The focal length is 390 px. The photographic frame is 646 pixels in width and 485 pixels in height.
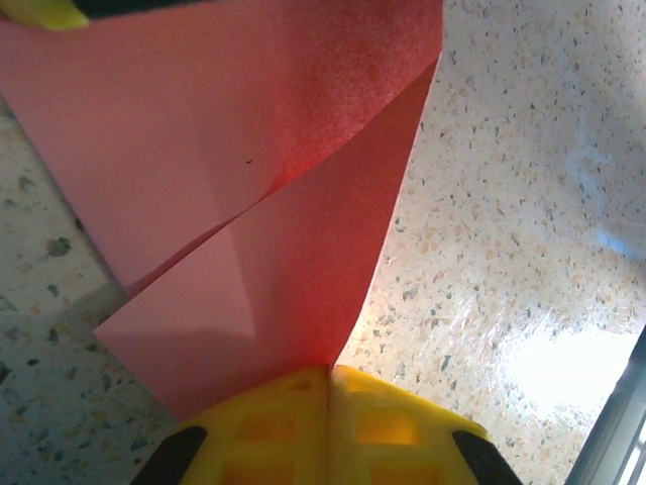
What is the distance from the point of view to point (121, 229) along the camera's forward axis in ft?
0.25

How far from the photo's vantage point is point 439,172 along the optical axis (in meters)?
0.12

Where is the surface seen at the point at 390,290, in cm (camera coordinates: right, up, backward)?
(1.9, -1.4, -11.4)

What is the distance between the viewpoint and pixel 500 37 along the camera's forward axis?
0.460ft

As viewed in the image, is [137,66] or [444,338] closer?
[137,66]

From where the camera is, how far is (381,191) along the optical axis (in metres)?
0.11

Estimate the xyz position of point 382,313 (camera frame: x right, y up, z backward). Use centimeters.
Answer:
(1.7, -2.0, -11.2)

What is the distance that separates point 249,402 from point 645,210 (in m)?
0.24

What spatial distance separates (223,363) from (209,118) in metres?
0.06

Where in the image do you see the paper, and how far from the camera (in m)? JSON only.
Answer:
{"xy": [252, 202], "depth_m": 0.093}

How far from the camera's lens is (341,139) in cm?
10.7

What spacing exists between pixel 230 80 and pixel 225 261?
4.1 centimetres

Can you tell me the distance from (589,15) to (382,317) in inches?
6.79

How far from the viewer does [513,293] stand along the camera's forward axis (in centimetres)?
14.7

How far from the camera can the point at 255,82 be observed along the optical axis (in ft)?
0.31

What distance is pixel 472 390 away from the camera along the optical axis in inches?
5.30

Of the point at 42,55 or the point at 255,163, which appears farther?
the point at 255,163

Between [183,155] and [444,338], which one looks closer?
[183,155]
